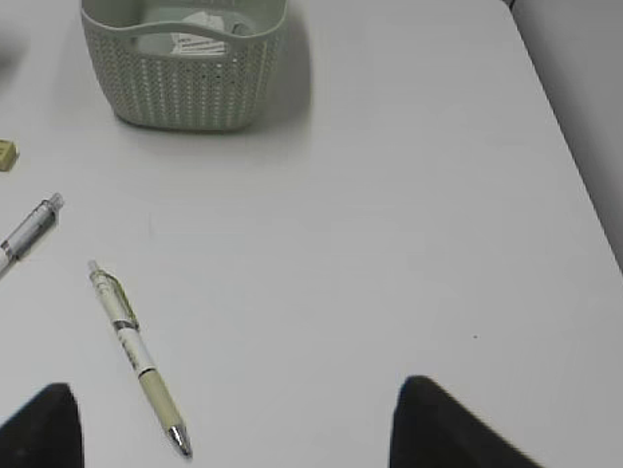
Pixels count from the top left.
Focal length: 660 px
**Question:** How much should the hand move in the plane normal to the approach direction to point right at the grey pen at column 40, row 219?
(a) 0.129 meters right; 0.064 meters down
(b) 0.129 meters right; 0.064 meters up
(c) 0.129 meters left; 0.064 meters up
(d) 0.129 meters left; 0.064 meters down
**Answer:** d

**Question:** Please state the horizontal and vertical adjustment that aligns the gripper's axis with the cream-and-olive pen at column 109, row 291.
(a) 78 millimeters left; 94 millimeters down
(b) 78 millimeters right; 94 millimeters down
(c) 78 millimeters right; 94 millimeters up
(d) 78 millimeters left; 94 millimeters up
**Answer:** a

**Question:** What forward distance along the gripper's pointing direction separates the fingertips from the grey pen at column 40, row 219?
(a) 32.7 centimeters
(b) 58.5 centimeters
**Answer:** a

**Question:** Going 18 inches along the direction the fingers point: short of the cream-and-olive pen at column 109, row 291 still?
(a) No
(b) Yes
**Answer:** a

